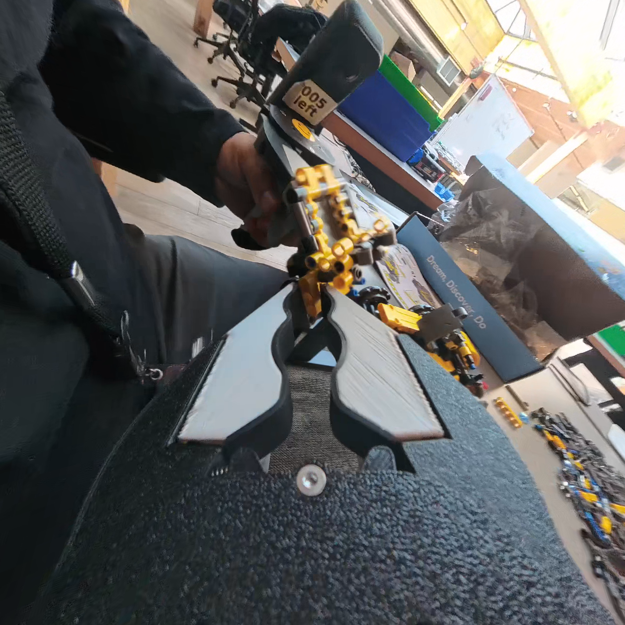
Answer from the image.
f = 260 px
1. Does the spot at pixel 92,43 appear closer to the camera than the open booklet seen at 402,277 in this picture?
yes
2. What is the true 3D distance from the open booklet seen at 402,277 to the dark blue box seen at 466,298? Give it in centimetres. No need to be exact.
roughly 12 centimetres
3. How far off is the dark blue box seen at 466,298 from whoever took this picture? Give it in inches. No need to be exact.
The dark blue box seen at 466,298 sits about 17 inches away.
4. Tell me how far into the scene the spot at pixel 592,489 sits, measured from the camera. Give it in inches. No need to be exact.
Around 13 inches.
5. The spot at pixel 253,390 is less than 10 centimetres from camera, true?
yes
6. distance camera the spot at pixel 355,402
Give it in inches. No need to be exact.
The camera is 3 inches from the spot at pixel 355,402.
